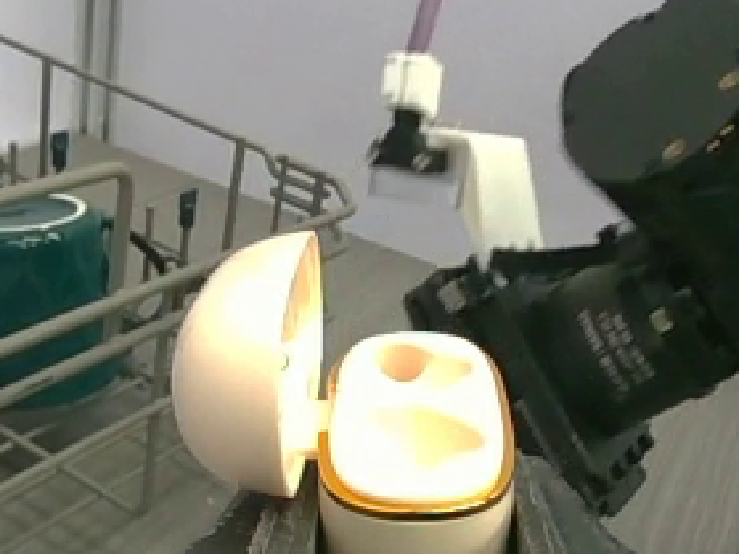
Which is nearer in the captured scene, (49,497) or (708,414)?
(49,497)

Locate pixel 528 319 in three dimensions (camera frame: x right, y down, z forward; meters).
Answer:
(0.053, 0.014, 0.342)

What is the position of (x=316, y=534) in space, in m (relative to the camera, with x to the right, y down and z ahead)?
(-0.006, 0.029, 0.117)

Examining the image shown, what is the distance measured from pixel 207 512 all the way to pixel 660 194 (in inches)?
13.09

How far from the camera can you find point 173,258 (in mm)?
597

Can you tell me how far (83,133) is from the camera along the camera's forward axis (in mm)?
994

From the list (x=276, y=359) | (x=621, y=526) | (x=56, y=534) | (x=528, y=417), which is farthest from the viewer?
(x=621, y=526)

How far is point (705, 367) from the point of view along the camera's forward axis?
321 millimetres

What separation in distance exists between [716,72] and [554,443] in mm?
129

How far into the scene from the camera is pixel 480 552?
0.362ft

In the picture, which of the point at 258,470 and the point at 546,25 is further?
the point at 546,25

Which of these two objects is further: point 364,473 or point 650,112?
point 650,112

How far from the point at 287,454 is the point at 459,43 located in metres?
0.754

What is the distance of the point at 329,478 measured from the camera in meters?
0.113

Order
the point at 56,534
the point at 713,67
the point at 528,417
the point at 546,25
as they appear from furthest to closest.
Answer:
the point at 546,25, the point at 56,534, the point at 528,417, the point at 713,67

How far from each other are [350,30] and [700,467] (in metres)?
0.459

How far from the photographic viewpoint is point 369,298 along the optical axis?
2.555 ft

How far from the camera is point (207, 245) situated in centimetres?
81.9

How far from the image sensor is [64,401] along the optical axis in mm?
506

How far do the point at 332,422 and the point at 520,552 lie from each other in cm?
2.6

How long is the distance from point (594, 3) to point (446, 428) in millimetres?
712

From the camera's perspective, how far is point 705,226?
0.275 m

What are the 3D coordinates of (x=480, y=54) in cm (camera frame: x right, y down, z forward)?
(8.9, -17.4, 82.7)
